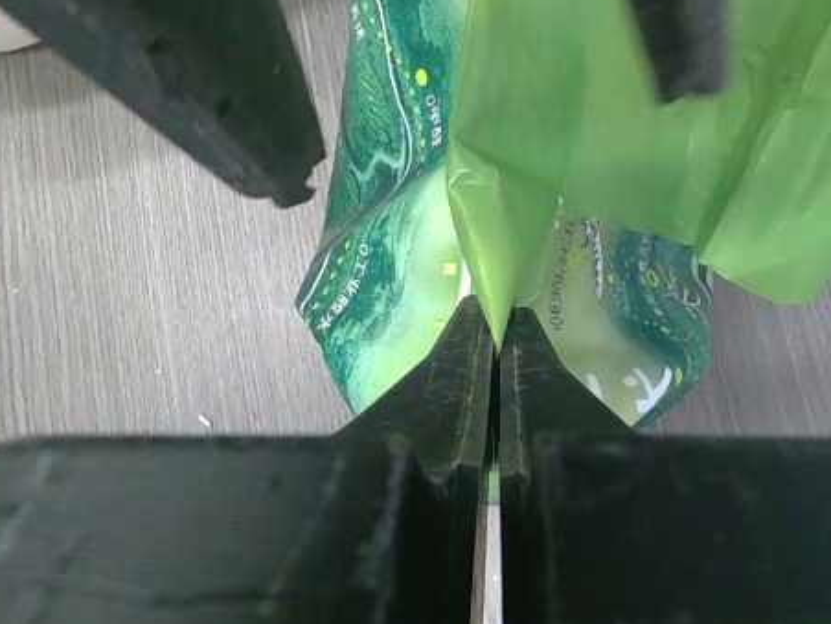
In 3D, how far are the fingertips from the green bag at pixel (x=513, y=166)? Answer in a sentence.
That's about 3.3 cm.
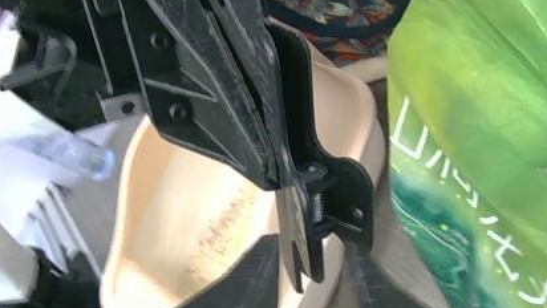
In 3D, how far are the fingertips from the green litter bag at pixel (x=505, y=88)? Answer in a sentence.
That's about 16.5 cm.
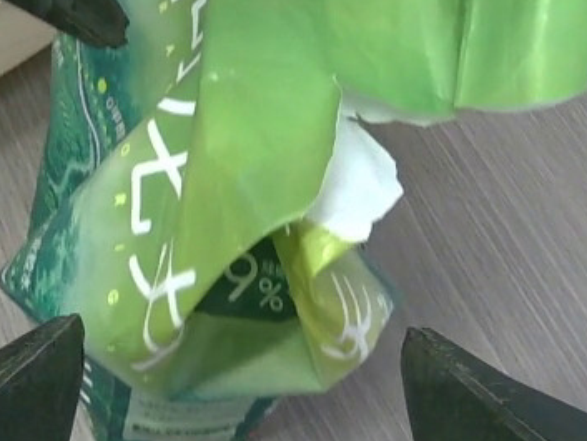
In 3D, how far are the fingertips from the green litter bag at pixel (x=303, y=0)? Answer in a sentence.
That's about 7.9 cm.
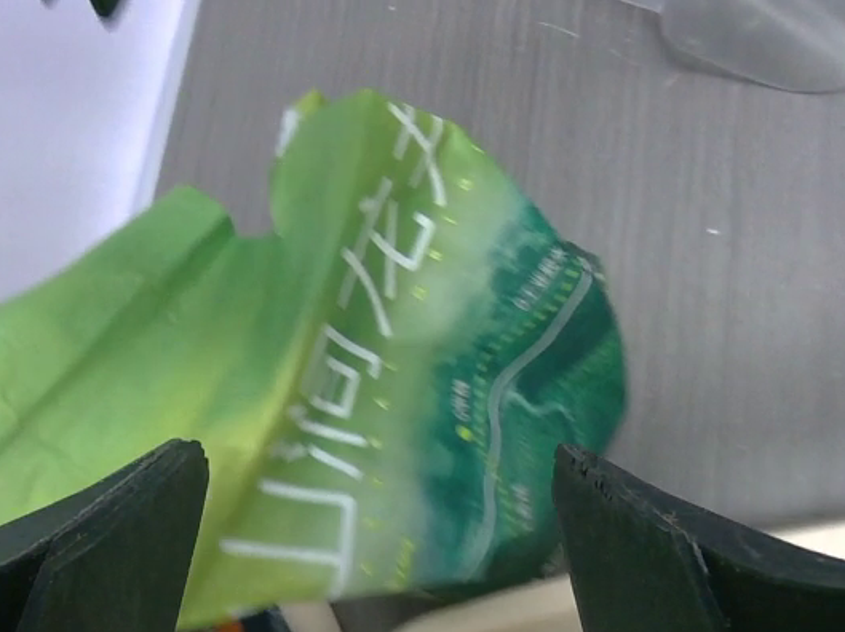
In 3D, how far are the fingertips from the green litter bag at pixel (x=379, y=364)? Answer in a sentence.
That's about 7.2 cm.
